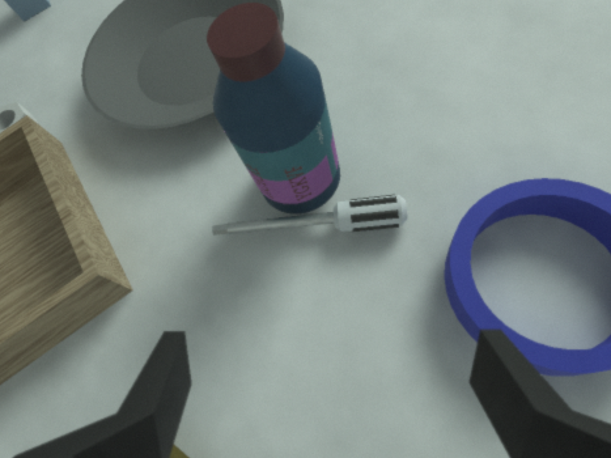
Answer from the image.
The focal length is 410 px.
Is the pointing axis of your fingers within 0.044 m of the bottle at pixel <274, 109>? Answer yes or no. No
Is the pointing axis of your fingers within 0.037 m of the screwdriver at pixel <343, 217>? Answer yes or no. Yes
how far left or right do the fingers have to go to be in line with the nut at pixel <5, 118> Estimate: 0.250 m to the left.
